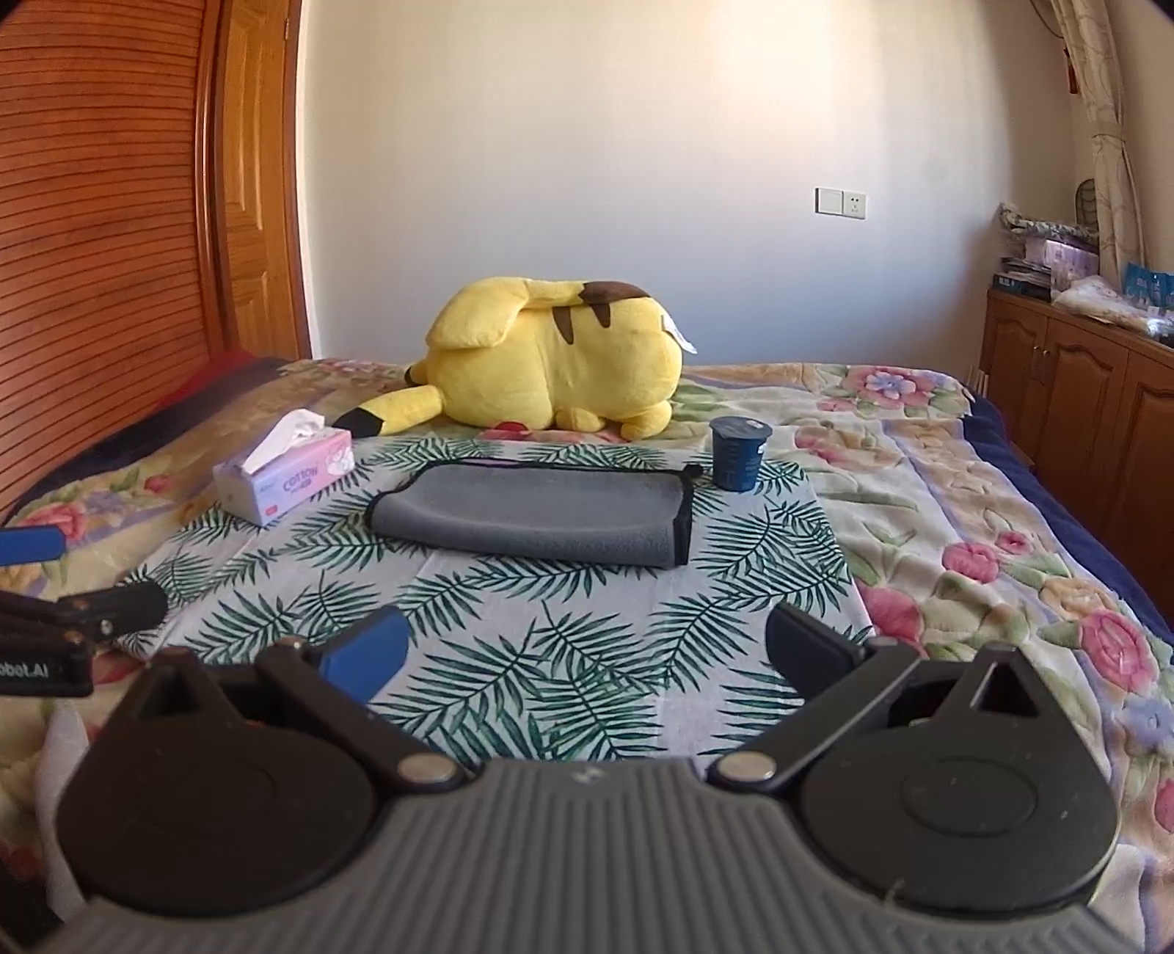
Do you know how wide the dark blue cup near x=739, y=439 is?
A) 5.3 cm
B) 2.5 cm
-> A)
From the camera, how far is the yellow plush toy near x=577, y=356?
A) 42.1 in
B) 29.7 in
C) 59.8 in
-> B)
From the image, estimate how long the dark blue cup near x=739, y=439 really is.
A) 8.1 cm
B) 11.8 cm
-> A)
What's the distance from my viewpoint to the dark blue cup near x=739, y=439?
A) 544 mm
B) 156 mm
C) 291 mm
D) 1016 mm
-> A)
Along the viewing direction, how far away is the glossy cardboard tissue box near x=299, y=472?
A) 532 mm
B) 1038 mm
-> A)
